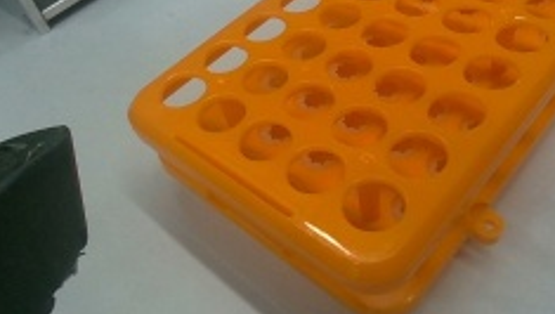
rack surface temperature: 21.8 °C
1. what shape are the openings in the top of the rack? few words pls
round holes
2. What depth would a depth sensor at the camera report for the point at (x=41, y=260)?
7.8 centimeters.
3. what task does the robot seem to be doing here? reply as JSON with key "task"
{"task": "unclear, possibly placing or picking tubes at an empty rack"}
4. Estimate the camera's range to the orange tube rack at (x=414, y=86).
18.1 centimeters.
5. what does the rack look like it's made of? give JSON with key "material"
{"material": "plastic"}
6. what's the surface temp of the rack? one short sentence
The rack's surface temperature is 21.8 °C.
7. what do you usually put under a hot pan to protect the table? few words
a trivet or heat mat
